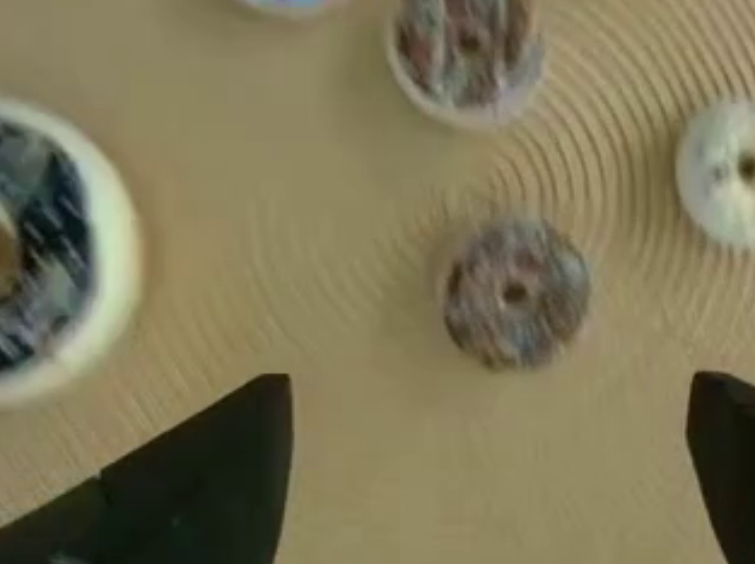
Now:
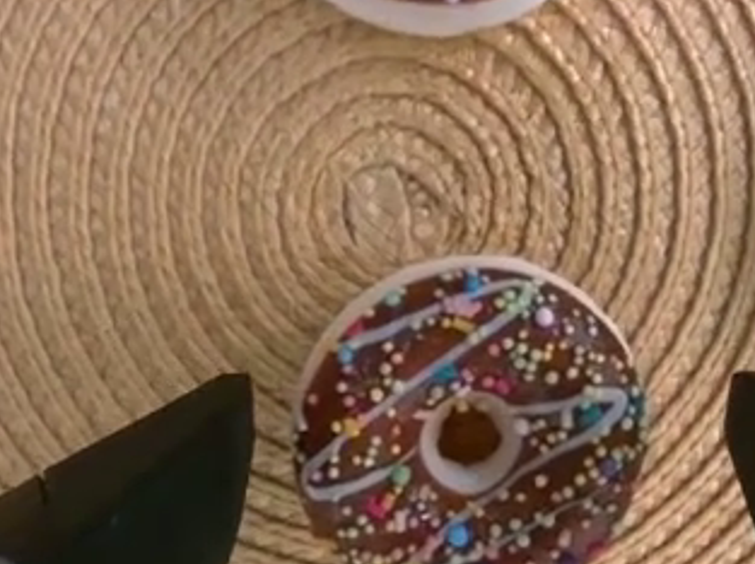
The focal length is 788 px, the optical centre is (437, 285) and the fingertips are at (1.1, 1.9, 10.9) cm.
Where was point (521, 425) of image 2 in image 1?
[536, 283]
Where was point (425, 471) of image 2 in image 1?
[499, 306]
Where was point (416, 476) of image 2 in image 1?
[497, 307]
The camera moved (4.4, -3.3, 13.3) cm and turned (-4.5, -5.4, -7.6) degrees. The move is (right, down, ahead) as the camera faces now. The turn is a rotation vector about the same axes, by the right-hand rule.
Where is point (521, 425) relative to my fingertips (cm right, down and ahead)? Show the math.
In image 1: (536, 283)
Lens distortion: small
Without the rotation = (536, 283) rotated by (4.5, 5.4, 7.6) degrees = (616, 239)
Parallax in y = 239 - 425 = -186 px
Pixels from centre = 239 - 285 = -46 px
Depth = (focal length * move down - pixels from centre * move ahead) / parallax = (788 * (-3.3) - (-46) * 13.3) / (-186) = (-2600.4 - (-611.8)) / (-186) = -1988.6 / (-186) = 10.7 cm
Right of the camera = (x - centre x) * depth / focal length = (521 - 437) * 10.7 / 788 = 1.1 cm
Down from the camera = (y - centre y) * depth / focal length = (425 - 285) * 10.7 / 788 = 1.9 cm
From the fingertips = (right, down, depth) - fingertips = (1.1, 1.9, 10.7) - (1.1, 1.9, 10.9) = (0.0, 0.0, -0.2) cm
Is that point where the fingertips would close? yes
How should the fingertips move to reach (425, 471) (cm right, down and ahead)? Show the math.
In image 1: (499, 306)
Lens distortion: small
Without the rotation = (499, 306) rotated by (4.5, 5.4, 7.6) degrees = (575, 257)
Parallax in y = 257 - 471 = -214 px
Pixels from centre = 257 - 285 = -28 px
Depth = (focal length * move down - pixels from centre * move ahead) / parallax = (788 * (-3.3) - (-28) * 13.3) / (-214) = (-2600.4 - (-372.4)) / (-214) = -2228 / (-214) = 10.4 cm
Right of the camera = (x - centre x) * depth / focal length = (425 - 437) * 10.4 / 788 = -0.2 cm
Down from the camera = (y - centre y) * depth / focal length = (471 - 285) * 10.4 / 788 = 2.5 cm
From the fingertips = (right, down, depth) - fingertips = (-0.2, 2.5, 10.4) - (1.1, 1.9, 10.9) = (-1.3, 0.6, -0.5) cm
Is that point where the fingertips would close? yes
